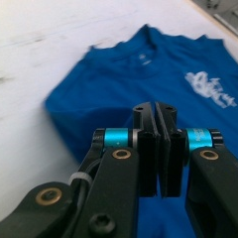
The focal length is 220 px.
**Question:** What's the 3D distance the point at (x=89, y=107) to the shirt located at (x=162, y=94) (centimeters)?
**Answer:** 10.3

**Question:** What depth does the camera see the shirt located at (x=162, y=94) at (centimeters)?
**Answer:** 27.6

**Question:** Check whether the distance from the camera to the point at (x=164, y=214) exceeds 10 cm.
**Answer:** yes

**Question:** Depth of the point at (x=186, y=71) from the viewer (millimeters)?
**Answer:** 328

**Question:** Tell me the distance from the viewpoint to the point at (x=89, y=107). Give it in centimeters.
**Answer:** 22.2

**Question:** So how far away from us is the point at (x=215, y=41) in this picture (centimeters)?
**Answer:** 42.5

